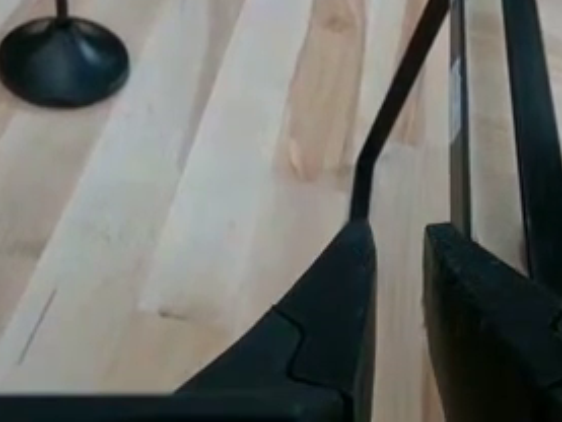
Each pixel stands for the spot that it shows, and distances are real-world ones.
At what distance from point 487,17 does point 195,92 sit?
203 mm

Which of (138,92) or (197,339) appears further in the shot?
(138,92)

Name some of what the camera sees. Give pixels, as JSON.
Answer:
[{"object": "black frame post", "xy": [506, 11]}]

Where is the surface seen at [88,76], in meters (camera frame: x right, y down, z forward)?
(-0.102, -0.072, 0.359)

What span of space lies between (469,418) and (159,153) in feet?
0.94

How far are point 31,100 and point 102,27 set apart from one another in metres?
0.06

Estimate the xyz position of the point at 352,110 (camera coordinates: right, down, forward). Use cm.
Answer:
(4.4, -6.1, 40.0)

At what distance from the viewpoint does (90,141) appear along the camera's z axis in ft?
1.14

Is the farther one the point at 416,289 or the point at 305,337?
the point at 416,289

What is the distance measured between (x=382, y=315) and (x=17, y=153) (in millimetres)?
194

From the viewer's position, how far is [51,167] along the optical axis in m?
0.33

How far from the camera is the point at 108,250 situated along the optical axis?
0.31m

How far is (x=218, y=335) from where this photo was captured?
0.977 ft

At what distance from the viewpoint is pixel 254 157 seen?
1.189 feet

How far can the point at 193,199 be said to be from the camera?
1.110ft

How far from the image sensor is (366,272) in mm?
87

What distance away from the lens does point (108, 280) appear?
30.4 cm
